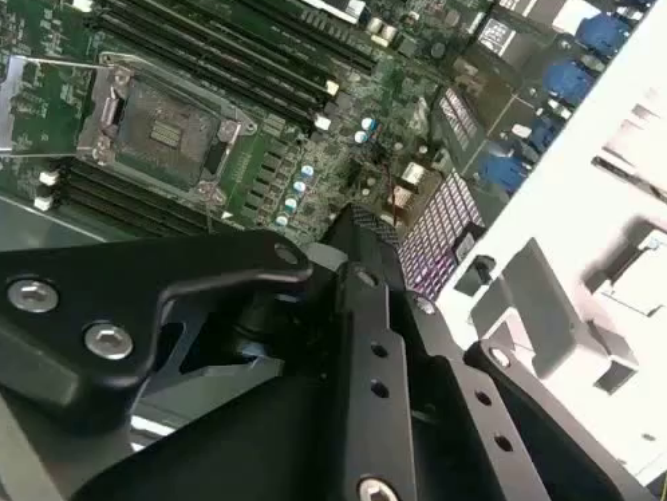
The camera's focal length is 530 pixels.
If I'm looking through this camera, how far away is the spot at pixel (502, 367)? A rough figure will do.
Looks like 12 cm.

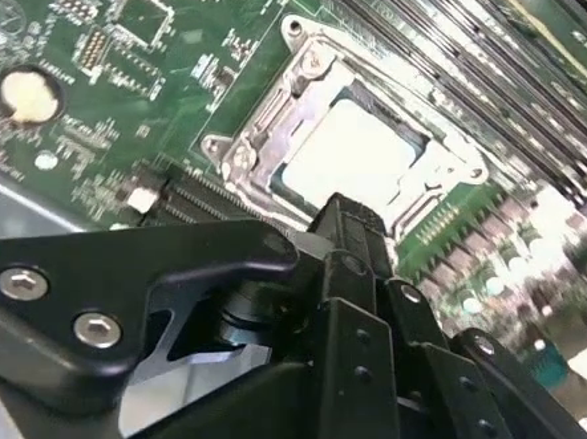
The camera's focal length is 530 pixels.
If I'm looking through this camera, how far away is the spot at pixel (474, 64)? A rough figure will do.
Looks like 20 cm.

